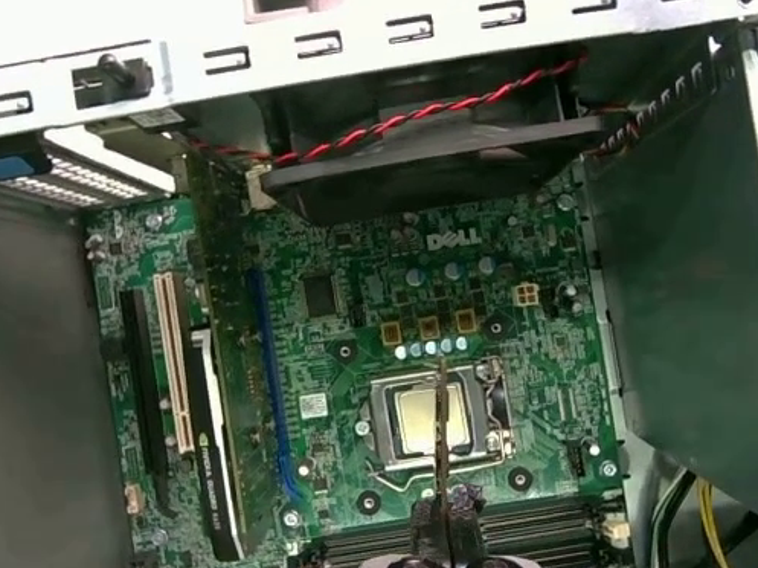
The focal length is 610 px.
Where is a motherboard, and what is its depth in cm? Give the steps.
Pixel: (276, 345)
Edges: (113, 405), (600, 340)
Apparent size = √((600 − 113)² + (405 − 340)²) = 491 px
True size ≈ 24.5 cm
Distance = focal length × true size / apparent size = 610 × 24.5 / 491 = 30.4 cm
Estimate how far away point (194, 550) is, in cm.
29.7
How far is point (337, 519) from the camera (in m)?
0.297
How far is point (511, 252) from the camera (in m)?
0.299
